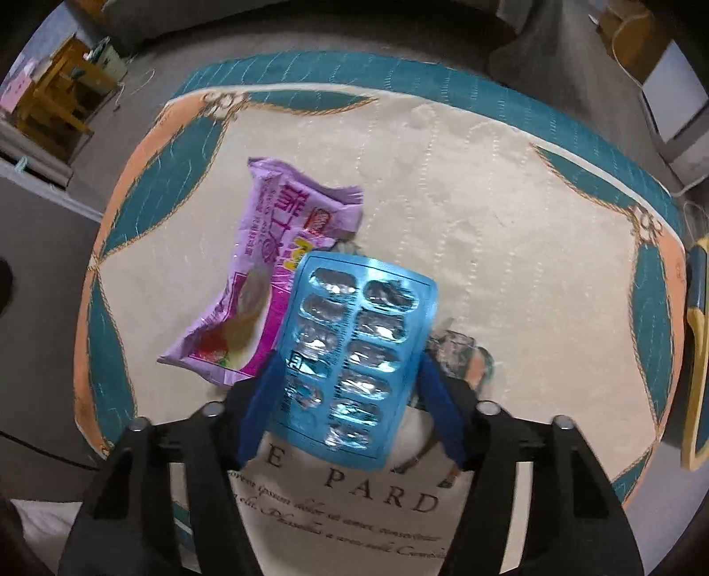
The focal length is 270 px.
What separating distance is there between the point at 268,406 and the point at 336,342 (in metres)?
0.036

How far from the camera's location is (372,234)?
4.96 inches

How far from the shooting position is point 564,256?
0.111 m

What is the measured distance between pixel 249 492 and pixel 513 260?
0.604 feet

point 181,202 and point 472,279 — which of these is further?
point 181,202

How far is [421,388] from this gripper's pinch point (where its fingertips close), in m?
0.039

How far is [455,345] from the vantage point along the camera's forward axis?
114mm

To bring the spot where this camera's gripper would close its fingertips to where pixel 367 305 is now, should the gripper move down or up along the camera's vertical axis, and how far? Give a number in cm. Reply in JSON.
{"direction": "up", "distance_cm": 3.1}

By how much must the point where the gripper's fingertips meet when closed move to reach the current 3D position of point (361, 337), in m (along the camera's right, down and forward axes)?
(0.003, -0.019, -0.029)

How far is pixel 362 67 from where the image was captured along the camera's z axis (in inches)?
5.28

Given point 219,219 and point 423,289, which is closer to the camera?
point 423,289

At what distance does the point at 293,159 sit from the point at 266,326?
0.300 feet

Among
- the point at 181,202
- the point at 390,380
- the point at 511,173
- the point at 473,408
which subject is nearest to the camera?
the point at 473,408

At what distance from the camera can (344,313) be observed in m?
0.102

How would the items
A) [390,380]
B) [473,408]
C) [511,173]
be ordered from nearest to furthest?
1. [473,408]
2. [390,380]
3. [511,173]

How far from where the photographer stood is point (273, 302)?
0.112 metres

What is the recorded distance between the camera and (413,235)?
4.89 inches

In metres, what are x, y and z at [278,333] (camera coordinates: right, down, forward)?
(-0.030, 0.018, 0.109)

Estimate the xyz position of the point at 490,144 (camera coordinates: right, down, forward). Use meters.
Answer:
(0.078, -0.081, 0.122)

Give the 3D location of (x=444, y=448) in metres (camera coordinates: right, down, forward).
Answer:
(0.032, 0.054, 0.077)

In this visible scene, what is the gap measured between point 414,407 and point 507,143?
149 mm

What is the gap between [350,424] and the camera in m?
0.098

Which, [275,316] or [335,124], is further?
[335,124]

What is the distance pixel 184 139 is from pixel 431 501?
0.273m

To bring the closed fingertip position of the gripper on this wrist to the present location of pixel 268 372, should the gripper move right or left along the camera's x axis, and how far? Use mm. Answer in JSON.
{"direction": "left", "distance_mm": 32}

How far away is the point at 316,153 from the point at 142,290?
136 mm

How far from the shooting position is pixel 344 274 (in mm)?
103
